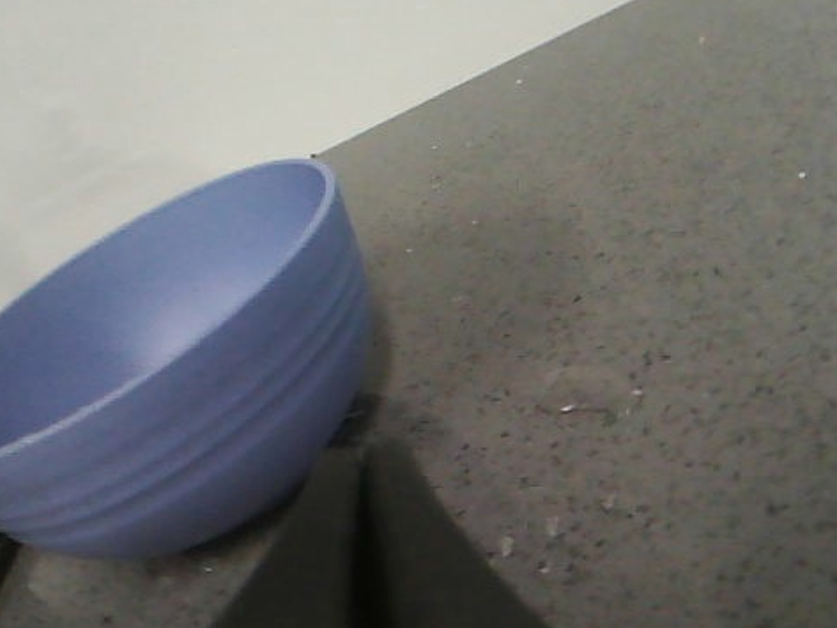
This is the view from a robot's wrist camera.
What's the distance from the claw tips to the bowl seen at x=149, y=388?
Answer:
around 3.8 inches
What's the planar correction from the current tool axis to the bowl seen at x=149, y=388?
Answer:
left 1.9 inches / down 0.9 inches
